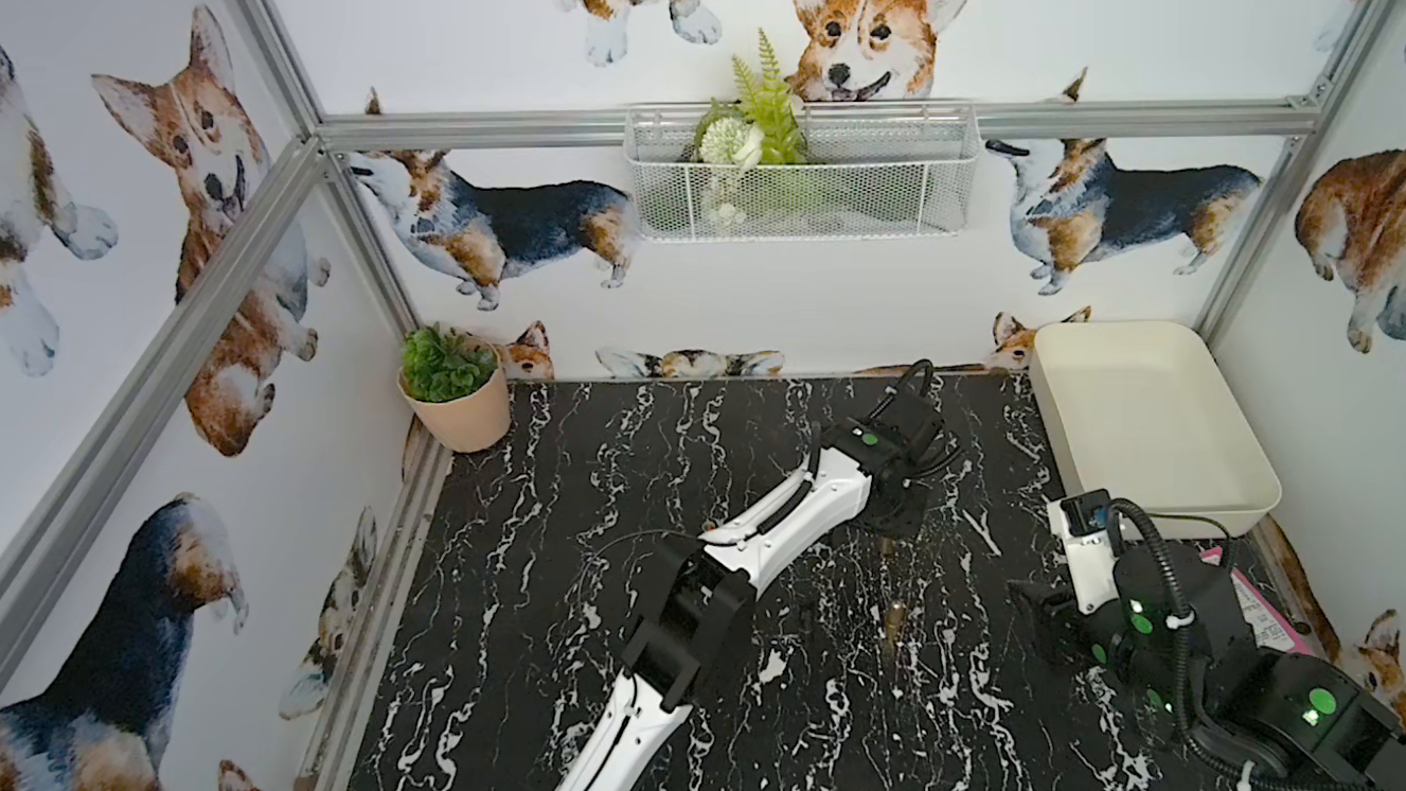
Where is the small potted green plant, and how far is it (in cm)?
(456, 383), 105.2 cm
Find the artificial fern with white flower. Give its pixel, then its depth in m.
(759, 124), 0.834 m
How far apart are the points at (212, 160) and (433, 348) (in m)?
0.323
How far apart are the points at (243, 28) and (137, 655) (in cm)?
63.3
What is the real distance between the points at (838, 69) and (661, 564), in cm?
61.9
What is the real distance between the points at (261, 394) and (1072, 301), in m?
1.052
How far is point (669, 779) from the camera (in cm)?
85.7
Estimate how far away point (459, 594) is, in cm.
100.9
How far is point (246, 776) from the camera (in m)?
0.809
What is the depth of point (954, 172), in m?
0.982
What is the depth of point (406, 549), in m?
1.070
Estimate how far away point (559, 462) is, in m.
1.136
